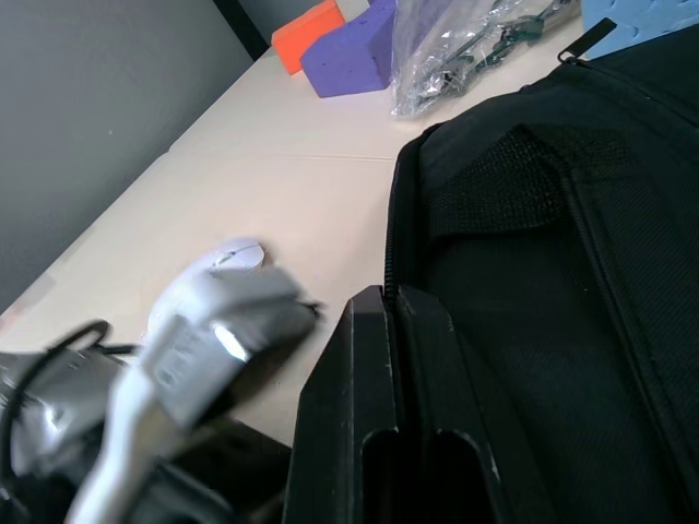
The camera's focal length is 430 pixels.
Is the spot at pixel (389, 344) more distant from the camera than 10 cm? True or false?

false

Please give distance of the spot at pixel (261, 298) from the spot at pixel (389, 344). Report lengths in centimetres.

About 4.9 cm, straight-line.

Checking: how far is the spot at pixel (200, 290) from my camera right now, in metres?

Its depth is about 0.101 m.

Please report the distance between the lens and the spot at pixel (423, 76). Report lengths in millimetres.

Close to 395 mm.

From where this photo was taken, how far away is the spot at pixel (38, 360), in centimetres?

16.7 cm from the camera.

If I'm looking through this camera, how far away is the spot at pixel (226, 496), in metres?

Looks like 0.115 m.

